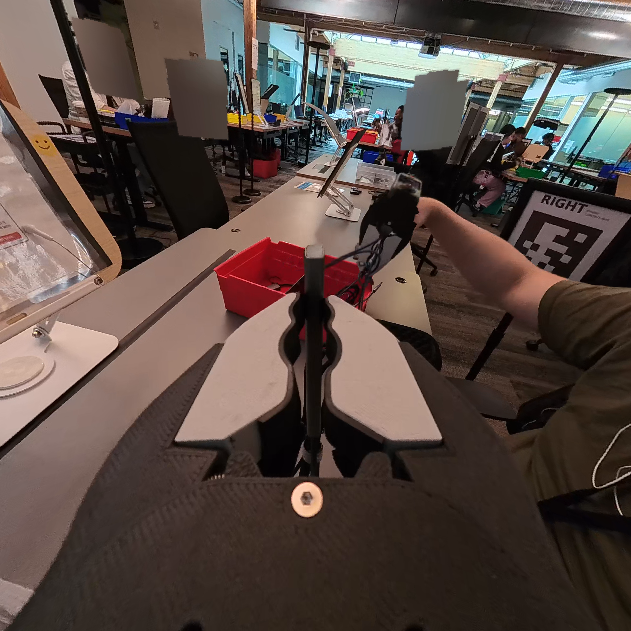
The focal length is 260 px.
farther item, the point at (55, 456) vs the point at (17, 11) = The point at (17, 11)
est. distance the point at (5, 136) to the point at (36, 236) = 11.2 cm
depth of the point at (5, 136) = 30.9 cm
the point at (574, 210) camera distance = 62.9 cm
the point at (13, 371) to the point at (58, 98) straight line = 320.2 cm
the point at (58, 98) distance from viewpoint = 225.8 cm
closer one (the point at (13, 371), the point at (36, 236)) = The point at (36, 236)
